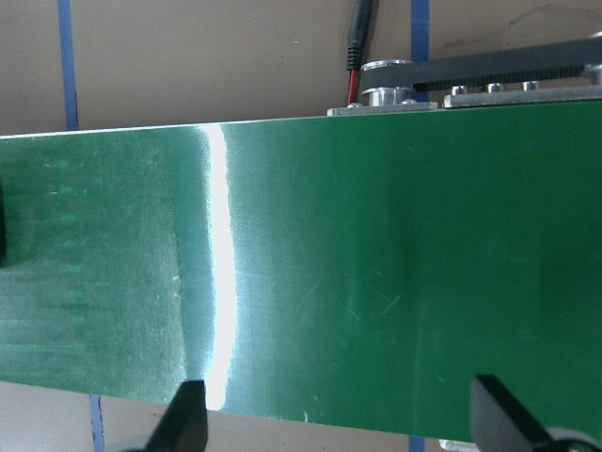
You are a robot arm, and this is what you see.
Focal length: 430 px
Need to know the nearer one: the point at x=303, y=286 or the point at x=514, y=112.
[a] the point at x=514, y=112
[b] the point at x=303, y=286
a
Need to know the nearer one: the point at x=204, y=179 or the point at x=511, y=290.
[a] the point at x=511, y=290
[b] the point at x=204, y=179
a
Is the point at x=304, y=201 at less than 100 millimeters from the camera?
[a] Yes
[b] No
b
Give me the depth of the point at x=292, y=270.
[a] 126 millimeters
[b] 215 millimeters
b
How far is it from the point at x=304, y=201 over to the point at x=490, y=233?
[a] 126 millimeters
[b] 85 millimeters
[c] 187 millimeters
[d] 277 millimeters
b
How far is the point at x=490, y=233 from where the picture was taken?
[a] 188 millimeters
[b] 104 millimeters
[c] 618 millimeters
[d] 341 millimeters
a
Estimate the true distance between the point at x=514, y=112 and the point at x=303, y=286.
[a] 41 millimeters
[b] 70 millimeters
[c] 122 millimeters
c
